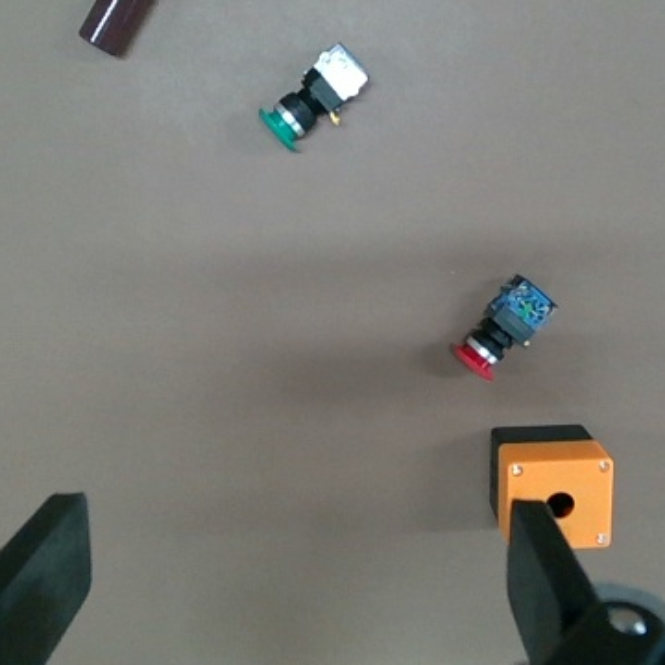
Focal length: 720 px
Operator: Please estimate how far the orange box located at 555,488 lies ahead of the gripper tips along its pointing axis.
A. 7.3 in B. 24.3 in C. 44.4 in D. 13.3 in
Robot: D
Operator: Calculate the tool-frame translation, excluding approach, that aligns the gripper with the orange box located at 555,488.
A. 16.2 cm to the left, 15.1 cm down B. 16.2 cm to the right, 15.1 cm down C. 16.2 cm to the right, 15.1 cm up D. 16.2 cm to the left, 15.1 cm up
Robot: B
